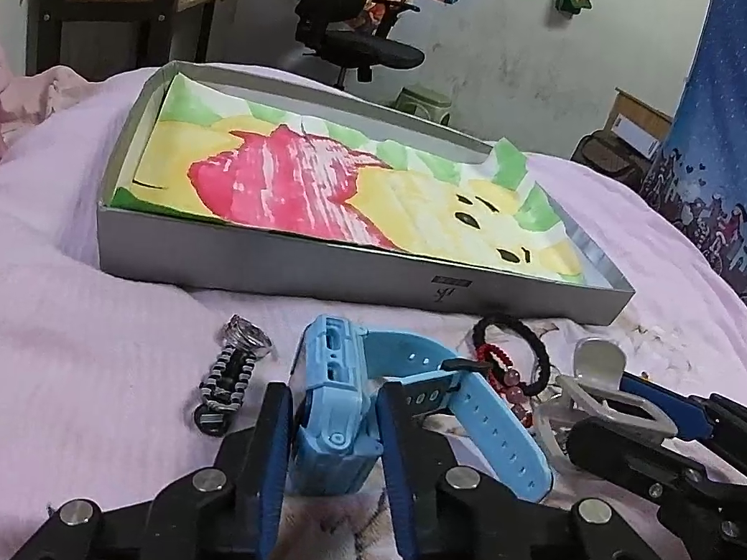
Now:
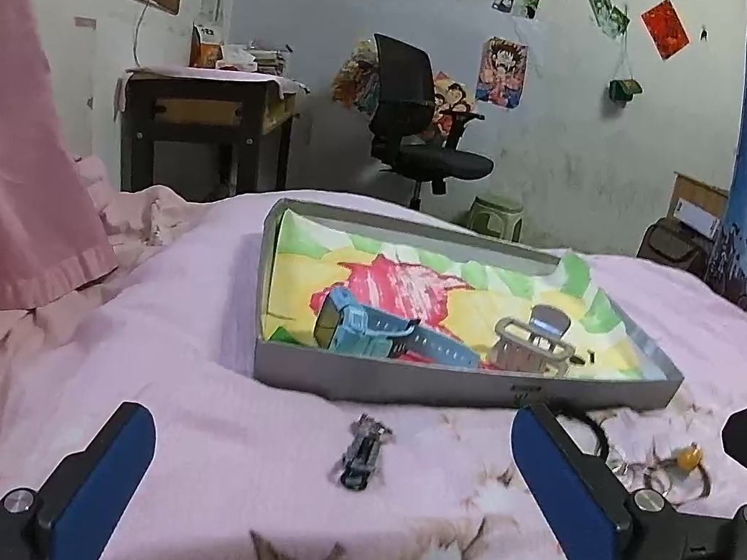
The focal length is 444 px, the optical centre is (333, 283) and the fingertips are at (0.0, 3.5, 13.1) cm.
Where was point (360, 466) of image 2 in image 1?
[223, 398]
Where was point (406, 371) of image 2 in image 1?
[300, 251]
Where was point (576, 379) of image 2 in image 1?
[511, 275]
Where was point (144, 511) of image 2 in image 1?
out of view
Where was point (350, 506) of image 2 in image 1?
[204, 459]
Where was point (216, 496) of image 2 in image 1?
[29, 445]
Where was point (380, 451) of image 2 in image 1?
[253, 373]
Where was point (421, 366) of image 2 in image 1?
[319, 244]
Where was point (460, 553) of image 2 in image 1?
[353, 536]
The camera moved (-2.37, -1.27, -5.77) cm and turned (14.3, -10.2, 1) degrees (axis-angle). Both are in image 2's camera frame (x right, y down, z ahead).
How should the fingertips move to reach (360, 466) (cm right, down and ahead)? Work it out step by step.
Match in image 1: (223, 398)
Lens distortion: too large to triangulate
Estimated depth ≈ 18.6 cm
Right of the camera ≈ 1.2 cm
Down from the camera ≈ 8.2 cm
Offset = (right, down, depth) - fingertips = (1.2, 8.2, 18.6) - (0.0, 3.5, 13.1) = (1.2, 4.7, 5.5) cm
Would closing now pinch that exact spot? no
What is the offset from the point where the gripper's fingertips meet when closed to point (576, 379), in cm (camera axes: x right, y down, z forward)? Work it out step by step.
Match in image 1: (511, 275)
Lens distortion: too large to triangulate
Estimated depth ≈ 25.5 cm
Right of the camera ≈ 15.9 cm
Down from the camera ≈ 6.3 cm
Offset = (right, down, depth) - fingertips = (15.9, 6.3, 25.5) - (0.0, 3.5, 13.1) = (15.9, 2.8, 12.4) cm
Would closing now pinch that exact spot? no
